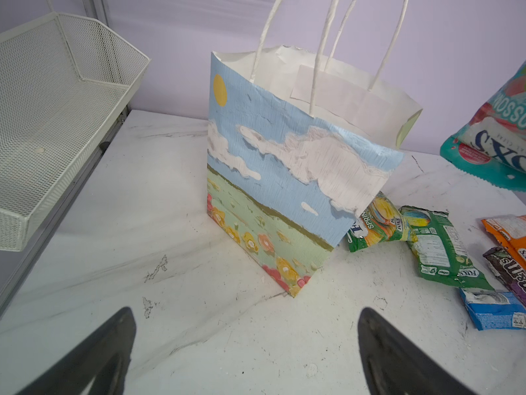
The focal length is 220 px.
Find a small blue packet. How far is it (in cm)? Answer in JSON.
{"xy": [496, 310], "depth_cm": 37.5}
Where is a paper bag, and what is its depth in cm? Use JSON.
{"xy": [303, 161], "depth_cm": 21.2}
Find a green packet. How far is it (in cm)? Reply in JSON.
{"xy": [445, 265], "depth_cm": 41.2}
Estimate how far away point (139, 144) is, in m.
0.522
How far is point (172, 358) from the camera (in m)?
0.286
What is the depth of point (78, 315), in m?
0.301
